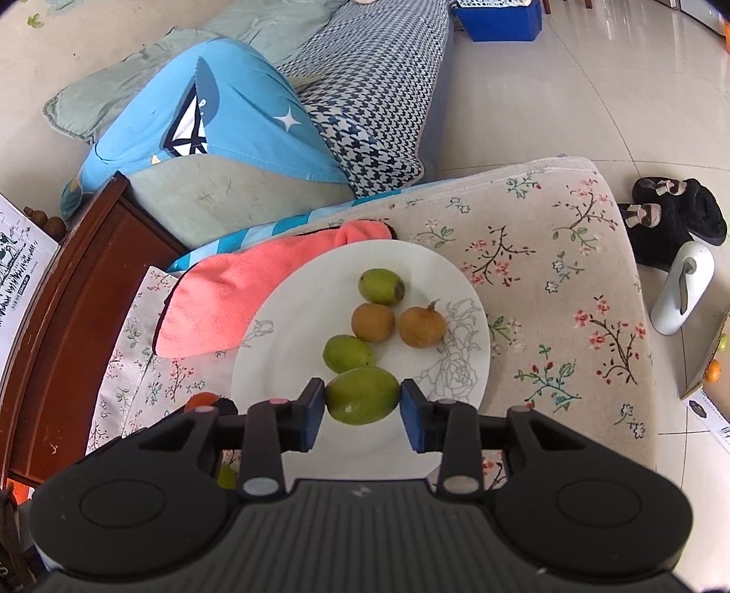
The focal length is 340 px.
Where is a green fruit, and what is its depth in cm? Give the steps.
Location: (378, 285)
Edge pixels: (358, 282), (404, 291)
Size in pixels = sqrt((404 - 358)^2 + (291 - 282)^2) = 47 px
Physical size ≈ 3.5 cm
Depth = focal length * physical size / size in pixels = 340 * 3.5 / 47 = 25.3 cm
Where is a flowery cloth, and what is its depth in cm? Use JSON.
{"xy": [536, 233], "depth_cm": 23.3}
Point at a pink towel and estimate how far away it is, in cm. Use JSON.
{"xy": [214, 303], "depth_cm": 32.9}
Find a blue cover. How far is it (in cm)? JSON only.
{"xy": [219, 99], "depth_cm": 26.8}
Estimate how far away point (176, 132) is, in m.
0.305
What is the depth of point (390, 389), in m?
0.132
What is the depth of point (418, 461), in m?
0.180
